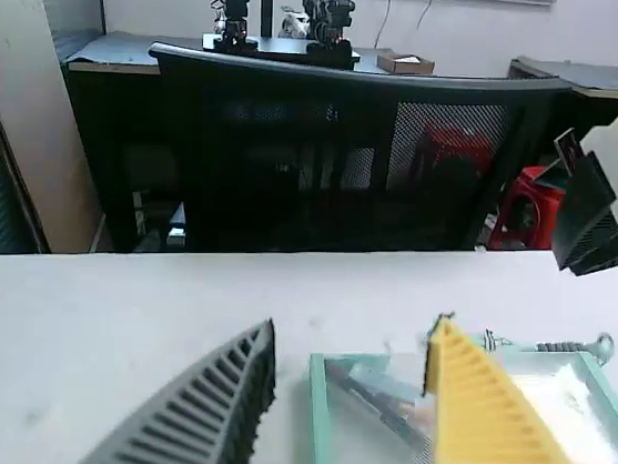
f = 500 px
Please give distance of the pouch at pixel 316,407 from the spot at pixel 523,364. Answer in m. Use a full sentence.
As the crow flies, the pouch at pixel 316,407 to the spot at pixel 523,364 is 0.171 m.
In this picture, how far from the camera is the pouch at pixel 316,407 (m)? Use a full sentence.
Relative to the camera, the pouch at pixel 316,407 sits at a depth of 0.348 m.
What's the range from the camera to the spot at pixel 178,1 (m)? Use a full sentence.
The spot at pixel 178,1 appears at a camera distance of 1.513 m.
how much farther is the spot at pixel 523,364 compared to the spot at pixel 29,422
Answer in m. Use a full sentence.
Measured from the camera, the spot at pixel 523,364 sits behind the spot at pixel 29,422 by 0.063 m.
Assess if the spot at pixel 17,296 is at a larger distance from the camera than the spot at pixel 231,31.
no
